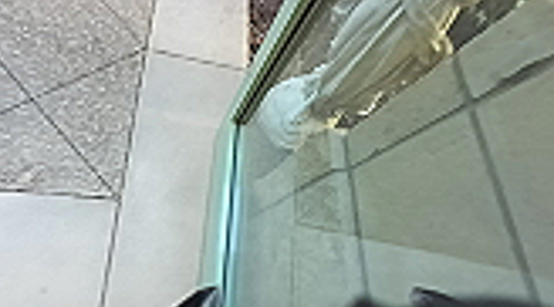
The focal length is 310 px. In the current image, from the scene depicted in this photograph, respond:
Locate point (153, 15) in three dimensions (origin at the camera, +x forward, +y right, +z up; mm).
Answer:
(1146, -462, 521)

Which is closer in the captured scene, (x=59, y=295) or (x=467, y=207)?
(x=467, y=207)

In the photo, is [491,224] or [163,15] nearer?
[491,224]

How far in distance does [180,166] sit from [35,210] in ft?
1.67

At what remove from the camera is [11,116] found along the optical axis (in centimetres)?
89.0

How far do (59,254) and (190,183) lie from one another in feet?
1.64

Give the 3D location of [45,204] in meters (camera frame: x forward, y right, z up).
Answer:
(1.077, -0.819, -0.180)

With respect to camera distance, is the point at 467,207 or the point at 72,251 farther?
the point at 72,251

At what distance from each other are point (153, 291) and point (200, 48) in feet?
2.88

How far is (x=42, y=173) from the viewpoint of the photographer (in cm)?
109.2

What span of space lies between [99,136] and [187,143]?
361 mm

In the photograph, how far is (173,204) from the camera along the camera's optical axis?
1180 mm

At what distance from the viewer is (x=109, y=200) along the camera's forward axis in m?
1.14

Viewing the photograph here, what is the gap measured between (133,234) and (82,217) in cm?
19.0

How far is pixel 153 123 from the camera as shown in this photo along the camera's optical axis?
1.20 m

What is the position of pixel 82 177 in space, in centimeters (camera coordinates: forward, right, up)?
(113.6, -72.4, -8.8)

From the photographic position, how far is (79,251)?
1.06 m

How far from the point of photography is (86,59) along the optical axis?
3.411ft

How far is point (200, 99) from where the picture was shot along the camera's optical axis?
1.10 meters

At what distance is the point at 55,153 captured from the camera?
1.05m

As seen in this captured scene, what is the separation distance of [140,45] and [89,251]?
750 mm
